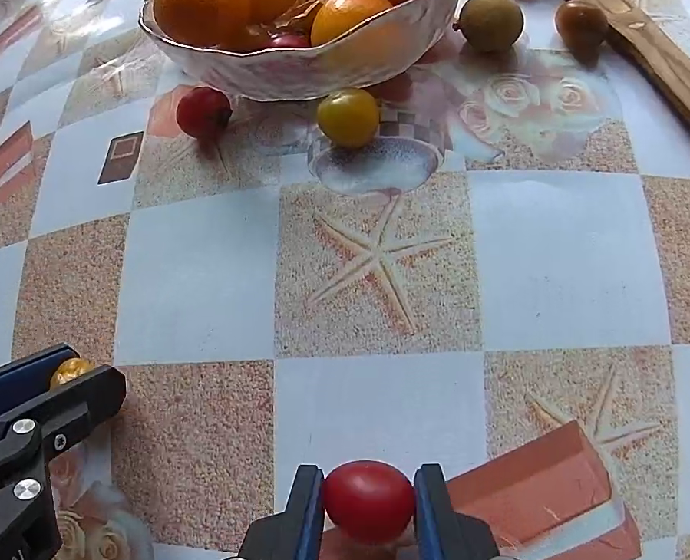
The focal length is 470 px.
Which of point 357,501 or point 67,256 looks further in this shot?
point 67,256

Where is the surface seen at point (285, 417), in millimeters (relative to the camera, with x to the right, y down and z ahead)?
(-19, 42, 141)

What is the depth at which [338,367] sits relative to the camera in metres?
0.143

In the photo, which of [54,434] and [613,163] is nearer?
[54,434]

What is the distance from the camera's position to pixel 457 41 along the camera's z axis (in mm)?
177

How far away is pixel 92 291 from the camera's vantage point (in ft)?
0.562

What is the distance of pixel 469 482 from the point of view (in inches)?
4.92

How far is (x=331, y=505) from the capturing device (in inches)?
4.09

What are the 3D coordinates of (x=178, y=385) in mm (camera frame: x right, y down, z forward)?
(-57, 34, 152)

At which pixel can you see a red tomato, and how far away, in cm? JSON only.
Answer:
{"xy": [369, 499], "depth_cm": 10.0}

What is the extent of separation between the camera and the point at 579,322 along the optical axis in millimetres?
134

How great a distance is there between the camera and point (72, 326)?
16.9 cm

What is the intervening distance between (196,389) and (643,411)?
14.6 cm

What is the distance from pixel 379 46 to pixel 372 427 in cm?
11.9

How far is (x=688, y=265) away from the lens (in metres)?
0.132

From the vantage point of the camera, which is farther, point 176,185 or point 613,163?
point 176,185

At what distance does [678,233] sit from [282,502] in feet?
0.535

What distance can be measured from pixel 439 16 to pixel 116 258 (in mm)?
148
